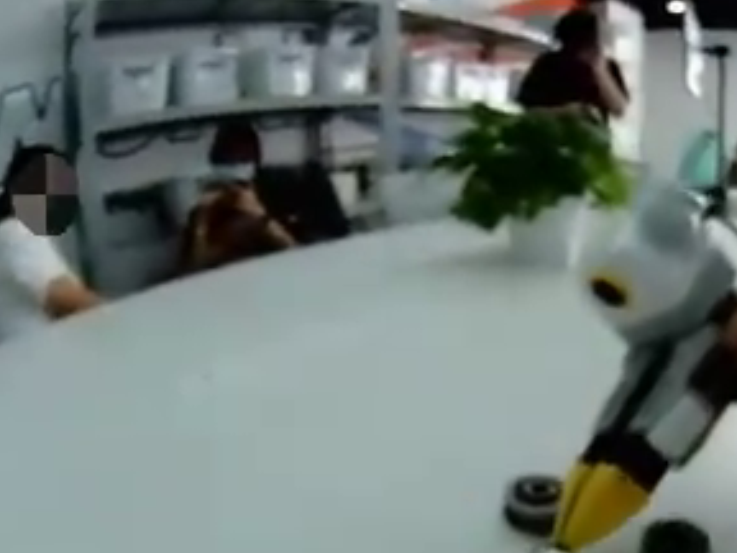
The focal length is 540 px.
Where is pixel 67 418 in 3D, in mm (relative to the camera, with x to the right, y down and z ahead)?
(-341, 132, 525)

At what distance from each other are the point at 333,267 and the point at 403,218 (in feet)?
1.61

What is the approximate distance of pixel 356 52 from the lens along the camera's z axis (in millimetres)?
2486

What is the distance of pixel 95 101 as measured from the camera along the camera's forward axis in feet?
5.99

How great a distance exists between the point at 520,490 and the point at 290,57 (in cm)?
227.9

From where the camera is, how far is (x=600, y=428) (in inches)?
10.50

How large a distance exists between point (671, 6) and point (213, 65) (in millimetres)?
4490

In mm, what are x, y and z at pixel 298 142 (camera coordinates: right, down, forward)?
(-404, -750, 2944)

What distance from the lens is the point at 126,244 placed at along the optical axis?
2507 millimetres

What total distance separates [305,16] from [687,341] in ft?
9.21

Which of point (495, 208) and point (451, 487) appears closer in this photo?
point (451, 487)

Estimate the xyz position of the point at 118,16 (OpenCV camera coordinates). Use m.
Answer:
(-1.126, -1.184, 2.019)

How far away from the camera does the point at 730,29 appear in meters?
4.09

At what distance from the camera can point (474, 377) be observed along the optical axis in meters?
0.50

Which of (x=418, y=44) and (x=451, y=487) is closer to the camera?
(x=451, y=487)

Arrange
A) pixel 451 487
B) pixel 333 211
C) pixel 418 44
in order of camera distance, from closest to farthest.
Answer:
pixel 451 487 < pixel 333 211 < pixel 418 44

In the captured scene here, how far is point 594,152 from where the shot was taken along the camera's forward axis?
33.60 inches

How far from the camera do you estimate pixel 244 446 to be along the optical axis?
423 millimetres

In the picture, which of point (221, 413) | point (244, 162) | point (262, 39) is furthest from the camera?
point (262, 39)

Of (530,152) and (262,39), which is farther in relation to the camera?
(262,39)

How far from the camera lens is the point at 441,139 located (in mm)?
3195

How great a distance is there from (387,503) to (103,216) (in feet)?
8.26

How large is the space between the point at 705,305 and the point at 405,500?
0.22 m
